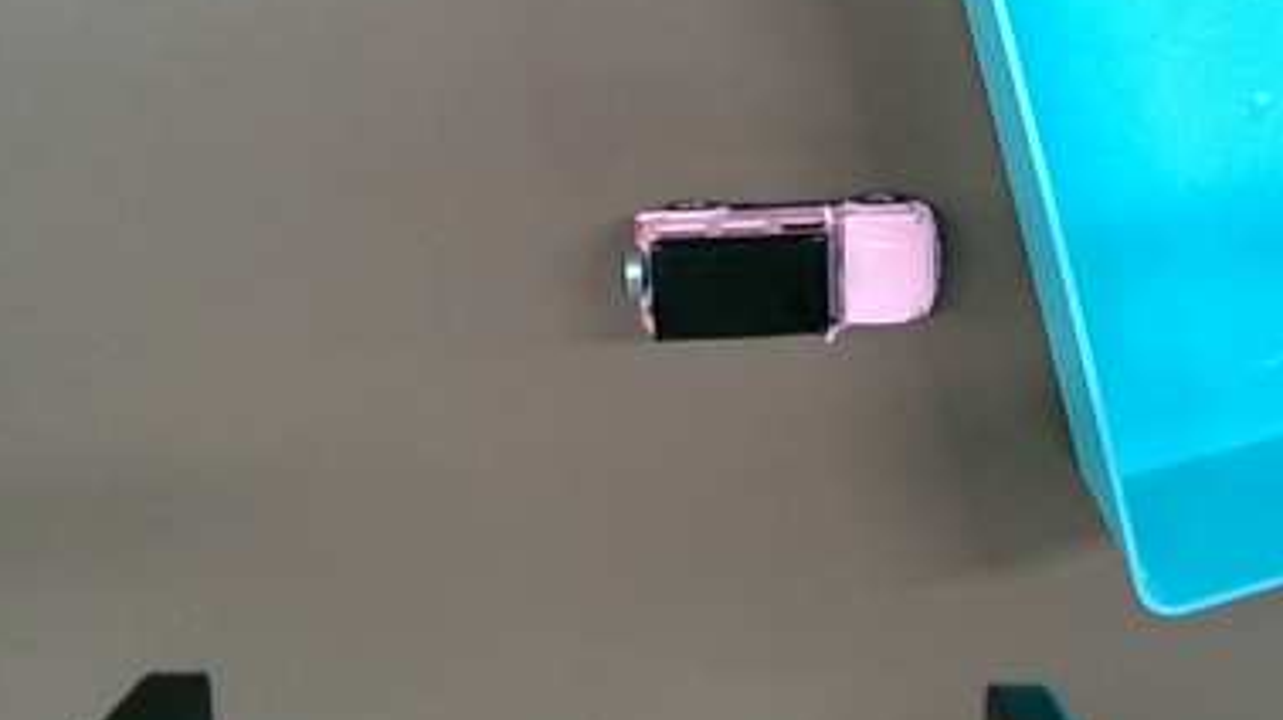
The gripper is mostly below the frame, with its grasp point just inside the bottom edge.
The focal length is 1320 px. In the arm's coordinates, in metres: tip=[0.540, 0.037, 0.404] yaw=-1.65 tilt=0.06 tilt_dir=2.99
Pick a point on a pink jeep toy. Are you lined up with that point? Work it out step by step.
Pink jeep toy: at (782, 276)
Where the gripper would land: (667, 197)
Offset right in the picture: about 0.047 m
Offset up in the picture: about -0.025 m
Picture right, in the arm's axes = (cos(yaw), sin(yaw)) = (cos(-1.65), sin(-1.65)) = (-0.079, -0.997)
Picture up, in the arm's axes = (-sin(yaw), cos(yaw)) = (0.997, -0.079)
Move = offset right * picture right + offset up * picture up = 0.047 * (-0.079, -0.997) + (-0.025) * (0.997, -0.079) = (-0.029, -0.045) m
Target = tip + move = (0.540, 0.037) + (-0.029, -0.045) = (0.511, -0.008) m
Length of the move = sqrt((-0.029)^2 + (-0.045)^2) = 0.054 m
Lined up (within 0.02 m)? 0.054 >= 0.02, so no
